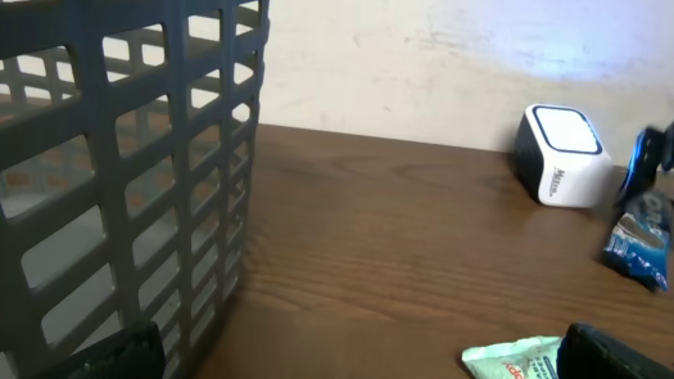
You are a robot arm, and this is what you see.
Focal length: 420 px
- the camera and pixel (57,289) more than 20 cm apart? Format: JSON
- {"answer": false}
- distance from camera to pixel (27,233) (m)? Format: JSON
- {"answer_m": 0.106}
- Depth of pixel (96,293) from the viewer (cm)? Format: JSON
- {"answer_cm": 15.3}
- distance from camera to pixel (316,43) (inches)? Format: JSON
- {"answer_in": 22.4}
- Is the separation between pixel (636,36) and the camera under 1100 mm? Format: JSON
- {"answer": true}
